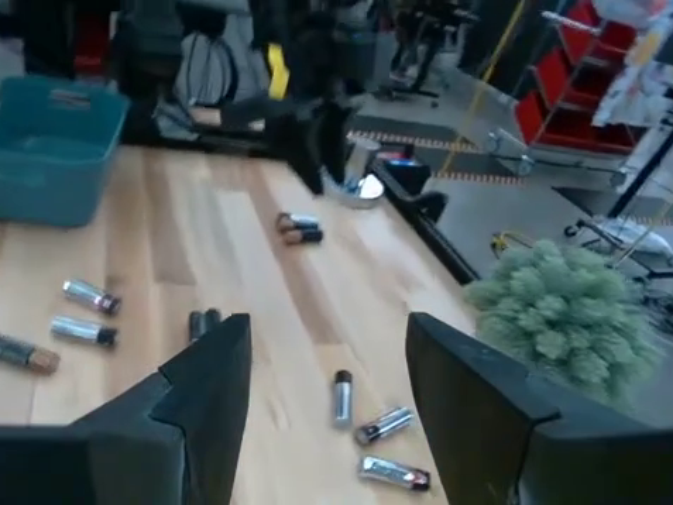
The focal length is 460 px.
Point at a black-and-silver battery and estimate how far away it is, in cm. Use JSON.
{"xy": [381, 470], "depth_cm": 31.4}
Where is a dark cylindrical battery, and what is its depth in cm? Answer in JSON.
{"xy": [14, 351], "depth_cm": 31.5}
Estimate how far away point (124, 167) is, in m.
0.582
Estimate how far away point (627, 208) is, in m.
3.239
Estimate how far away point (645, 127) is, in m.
3.630
